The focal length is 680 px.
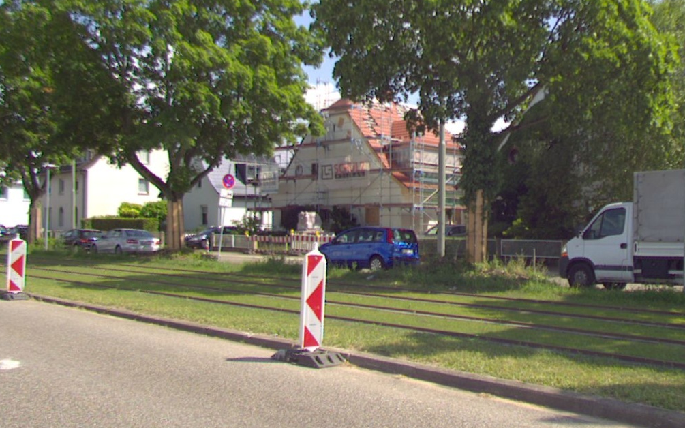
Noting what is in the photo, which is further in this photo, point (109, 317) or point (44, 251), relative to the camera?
point (44, 251)

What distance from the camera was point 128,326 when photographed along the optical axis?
35.0 feet

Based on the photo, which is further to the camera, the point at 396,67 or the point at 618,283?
the point at 396,67

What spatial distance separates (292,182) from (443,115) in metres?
27.7

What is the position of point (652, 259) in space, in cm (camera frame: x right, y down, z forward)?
(694, 100, 1451)

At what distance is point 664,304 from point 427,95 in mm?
10711

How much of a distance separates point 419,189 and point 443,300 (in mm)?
26032

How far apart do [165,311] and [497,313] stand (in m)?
5.67

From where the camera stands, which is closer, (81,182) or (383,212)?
(383,212)

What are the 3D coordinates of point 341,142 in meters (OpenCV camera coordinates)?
(0.05, -4.27, 42.10)

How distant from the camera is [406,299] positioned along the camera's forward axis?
14015 millimetres

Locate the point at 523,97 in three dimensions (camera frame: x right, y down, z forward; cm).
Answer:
(583, -363, 2125)

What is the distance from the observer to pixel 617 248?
15193 mm

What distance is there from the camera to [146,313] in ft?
38.5

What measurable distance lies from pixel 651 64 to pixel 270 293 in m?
10.1

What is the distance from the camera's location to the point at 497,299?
14.2 meters

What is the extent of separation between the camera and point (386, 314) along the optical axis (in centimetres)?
1175

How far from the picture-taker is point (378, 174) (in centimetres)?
3959

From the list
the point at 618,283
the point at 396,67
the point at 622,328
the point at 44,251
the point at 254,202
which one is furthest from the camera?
the point at 254,202

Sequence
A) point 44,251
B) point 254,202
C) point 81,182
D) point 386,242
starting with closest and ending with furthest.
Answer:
point 386,242
point 44,251
point 254,202
point 81,182

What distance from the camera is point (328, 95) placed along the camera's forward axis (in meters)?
43.0

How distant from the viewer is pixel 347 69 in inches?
805

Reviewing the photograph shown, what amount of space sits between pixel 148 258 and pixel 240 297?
674 inches
